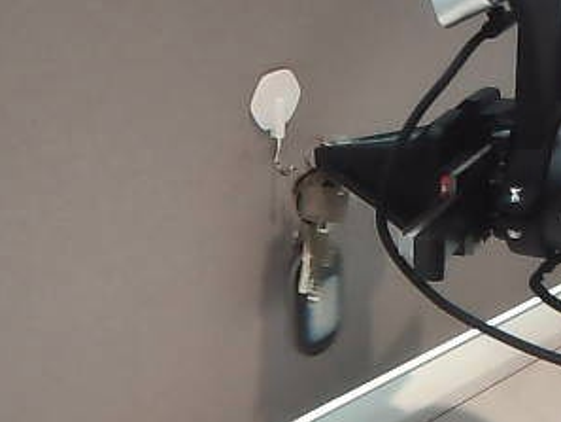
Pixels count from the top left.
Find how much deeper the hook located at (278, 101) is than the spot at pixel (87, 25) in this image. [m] 0.088m
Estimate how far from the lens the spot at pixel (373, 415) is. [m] 0.601m
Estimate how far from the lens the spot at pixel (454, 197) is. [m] 0.331m
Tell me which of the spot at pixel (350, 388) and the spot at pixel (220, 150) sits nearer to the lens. The spot at pixel (220, 150)
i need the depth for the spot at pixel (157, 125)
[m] 0.387m
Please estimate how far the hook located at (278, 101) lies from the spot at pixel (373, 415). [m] 0.268m
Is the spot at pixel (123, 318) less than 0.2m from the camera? No
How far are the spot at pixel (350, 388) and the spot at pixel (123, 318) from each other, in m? 0.220m
